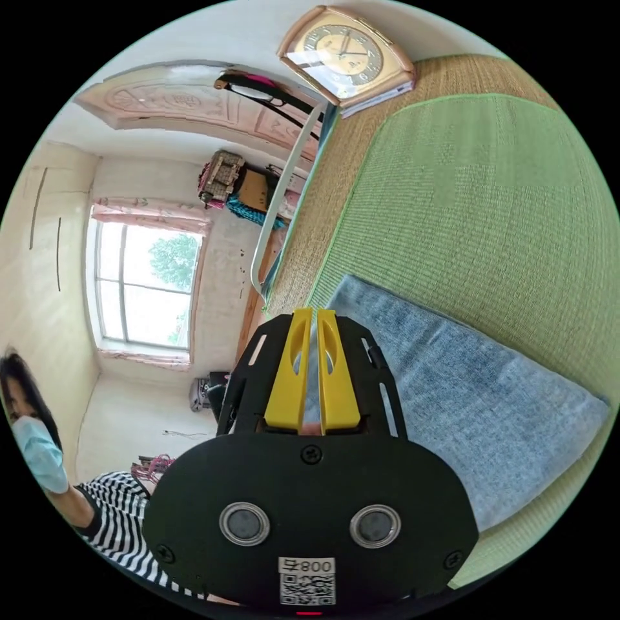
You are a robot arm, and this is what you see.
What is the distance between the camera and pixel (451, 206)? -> 0.18 metres.
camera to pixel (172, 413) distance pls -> 2.87 metres.
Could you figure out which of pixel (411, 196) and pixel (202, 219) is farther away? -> Pixel (202, 219).
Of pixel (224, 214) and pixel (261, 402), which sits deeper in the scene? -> Pixel (224, 214).
